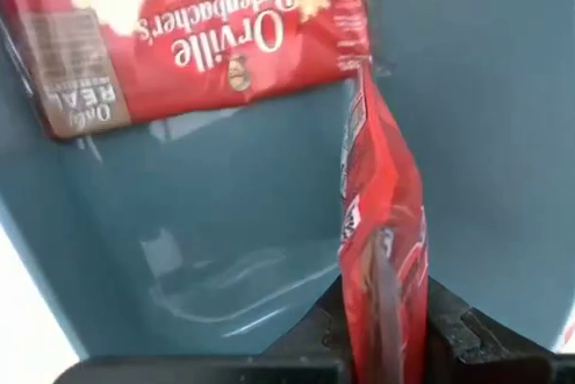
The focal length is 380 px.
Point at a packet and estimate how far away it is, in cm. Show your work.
Position in the image: (134, 62)
Opposite edges: (26, 69), (354, 69)
Size in the image = 354 - 26 = 328 px
Real size ~ 13.7 cm
Depth = focal length * real size / size in the image = 380 * 13.7 / 328 = 15.9 cm
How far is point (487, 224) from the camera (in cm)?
18.2
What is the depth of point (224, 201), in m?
0.186
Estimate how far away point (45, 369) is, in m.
0.160
